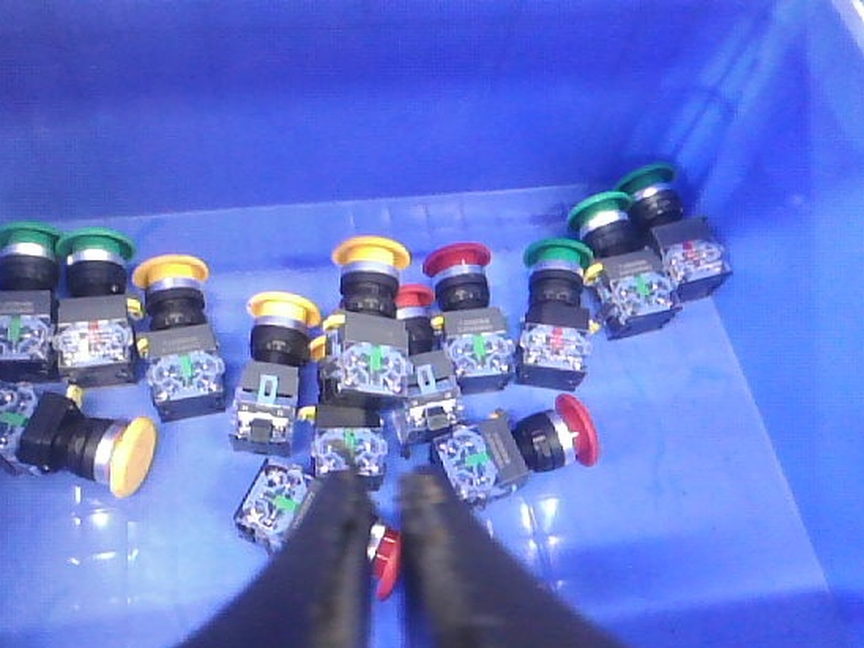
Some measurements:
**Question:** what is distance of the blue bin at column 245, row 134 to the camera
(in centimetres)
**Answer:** approx. 39.5 centimetres

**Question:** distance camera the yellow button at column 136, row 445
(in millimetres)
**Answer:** approx. 352 millimetres

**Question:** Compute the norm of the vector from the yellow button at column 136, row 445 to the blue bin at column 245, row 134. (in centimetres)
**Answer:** approx. 16.4 centimetres

